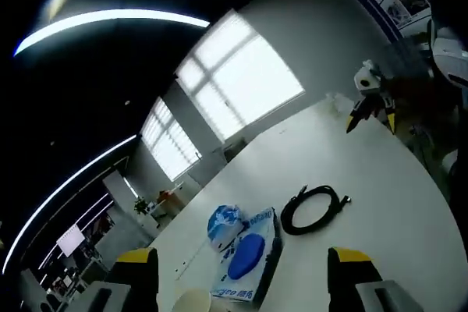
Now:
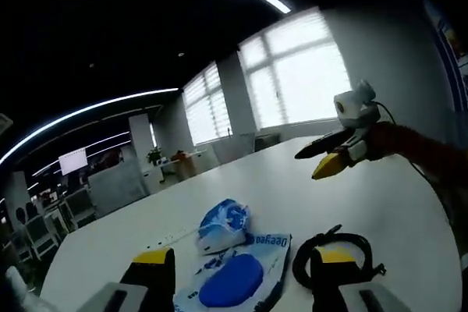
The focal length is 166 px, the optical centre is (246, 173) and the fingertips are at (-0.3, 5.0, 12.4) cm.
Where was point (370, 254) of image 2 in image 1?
[335, 195]
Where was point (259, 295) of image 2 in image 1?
[266, 252]
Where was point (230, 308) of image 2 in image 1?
[251, 271]
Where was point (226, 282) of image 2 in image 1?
[242, 258]
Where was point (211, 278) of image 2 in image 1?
[231, 262]
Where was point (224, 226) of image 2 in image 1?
[224, 223]
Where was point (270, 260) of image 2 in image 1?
[265, 229]
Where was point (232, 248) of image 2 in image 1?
[237, 236]
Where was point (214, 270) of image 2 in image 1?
[231, 256]
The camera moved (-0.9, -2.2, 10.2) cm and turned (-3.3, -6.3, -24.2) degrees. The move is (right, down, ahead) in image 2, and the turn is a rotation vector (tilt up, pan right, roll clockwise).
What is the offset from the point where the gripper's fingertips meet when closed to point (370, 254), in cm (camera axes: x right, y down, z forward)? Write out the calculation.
Same point in image 1: (335, 195)
Lens distortion: too large to triangulate
Estimated depth ≈ 17.0 cm
Right of the camera ≈ 18.2 cm
Down from the camera ≈ 11.9 cm
Offset = (right, down, depth) - fingertips = (18.2, 11.9, 17.0) - (-0.3, 5.0, 12.4) = (18.5, 6.9, 4.6) cm
Is that point where the fingertips would close? no
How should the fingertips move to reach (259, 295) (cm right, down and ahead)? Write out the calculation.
Same point in image 1: (266, 252)
Lens distortion: too large to triangulate
Estimated depth ≈ 16.4 cm
Right of the camera ≈ 1.6 cm
Down from the camera ≈ 15.0 cm
Offset = (right, down, depth) - fingertips = (1.6, 15.0, 16.4) - (-0.3, 5.0, 12.4) = (1.9, 10.0, 4.0) cm
Is that point where the fingertips would close? no
